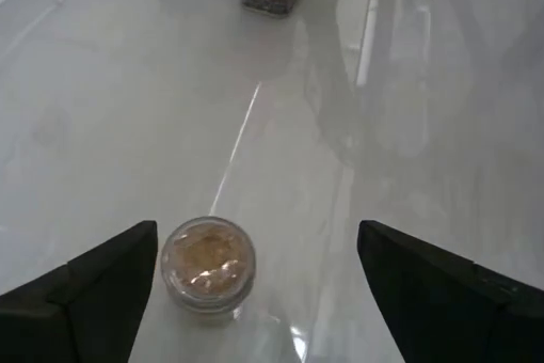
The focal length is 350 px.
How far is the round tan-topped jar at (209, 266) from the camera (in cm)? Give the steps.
True size ≈ 4.1 cm
Edges: (164, 244), (251, 287)
Size in the image = √((251 - 164)² + (287 - 244)²) = 97 px
Distance from the camera = focal length × true size / size in the image = 350 × 4.1 / 97 = 14.8 cm
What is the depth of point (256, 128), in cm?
24.0
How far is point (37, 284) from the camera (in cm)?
6.6
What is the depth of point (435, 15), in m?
0.31
